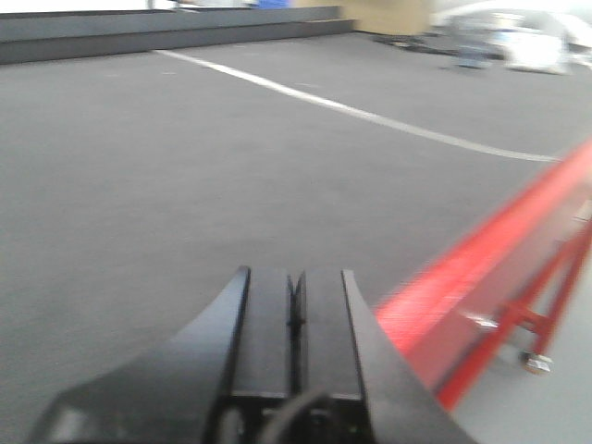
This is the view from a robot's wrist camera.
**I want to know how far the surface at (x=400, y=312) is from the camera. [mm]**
about 300 millimeters

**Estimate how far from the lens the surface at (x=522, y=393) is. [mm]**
about 1251 millimeters

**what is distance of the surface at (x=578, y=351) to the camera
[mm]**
about 1368 millimeters

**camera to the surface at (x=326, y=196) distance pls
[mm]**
about 455 millimeters

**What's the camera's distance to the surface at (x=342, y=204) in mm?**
about 441 millimeters

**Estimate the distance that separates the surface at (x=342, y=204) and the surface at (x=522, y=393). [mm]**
about 1128 millimeters

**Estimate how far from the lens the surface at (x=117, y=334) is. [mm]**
about 269 millimeters

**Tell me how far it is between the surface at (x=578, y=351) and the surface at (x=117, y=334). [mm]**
about 1511 millimeters

